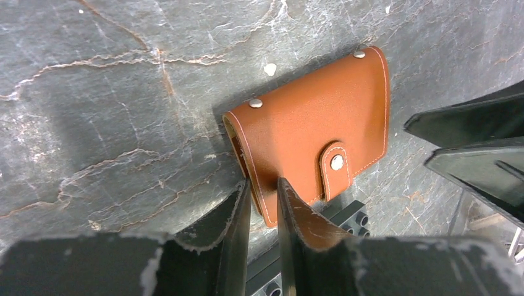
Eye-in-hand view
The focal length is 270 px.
[request] Check: the brown card holder at pixel (308, 134) lies to the left of the end effector?
[reply] No
